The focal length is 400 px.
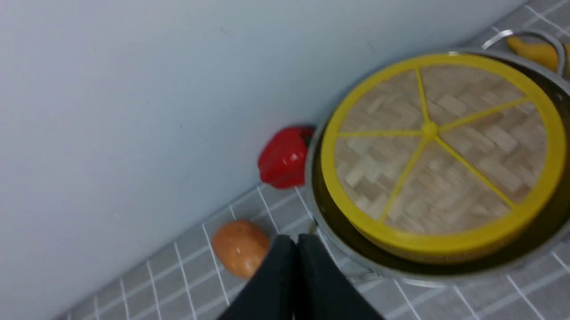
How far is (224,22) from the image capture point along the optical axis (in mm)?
345

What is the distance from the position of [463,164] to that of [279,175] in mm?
225

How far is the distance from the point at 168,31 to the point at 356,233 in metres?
0.262

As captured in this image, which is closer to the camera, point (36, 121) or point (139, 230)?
point (36, 121)

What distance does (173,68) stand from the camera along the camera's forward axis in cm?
35.9

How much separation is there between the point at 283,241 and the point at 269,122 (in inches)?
14.46

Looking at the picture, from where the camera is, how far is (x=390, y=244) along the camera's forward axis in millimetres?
368

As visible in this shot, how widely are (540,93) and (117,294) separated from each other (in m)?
0.586

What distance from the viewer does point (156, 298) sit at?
56.2cm

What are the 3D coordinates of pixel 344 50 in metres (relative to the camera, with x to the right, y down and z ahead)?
(0.062, -0.123, 0.431)

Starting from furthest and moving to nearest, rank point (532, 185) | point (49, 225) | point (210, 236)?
point (210, 236) > point (49, 225) > point (532, 185)

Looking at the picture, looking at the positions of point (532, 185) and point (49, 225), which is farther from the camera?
point (49, 225)

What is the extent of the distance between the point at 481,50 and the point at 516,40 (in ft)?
0.351

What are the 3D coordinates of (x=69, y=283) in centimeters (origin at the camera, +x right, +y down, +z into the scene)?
(-29.5, 16.2, 54.8)

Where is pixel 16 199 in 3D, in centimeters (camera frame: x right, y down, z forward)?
(-26.7, 3.4, 39.9)

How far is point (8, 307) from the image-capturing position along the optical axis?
53.0cm

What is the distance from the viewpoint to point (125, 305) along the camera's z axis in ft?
1.900

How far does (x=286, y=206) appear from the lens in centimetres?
53.8

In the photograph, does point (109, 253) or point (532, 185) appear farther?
point (109, 253)

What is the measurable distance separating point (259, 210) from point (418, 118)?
0.254m

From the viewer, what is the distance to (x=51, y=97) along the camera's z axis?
333 mm

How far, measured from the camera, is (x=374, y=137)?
409 mm

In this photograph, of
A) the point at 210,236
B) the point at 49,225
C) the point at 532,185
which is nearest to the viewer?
the point at 532,185
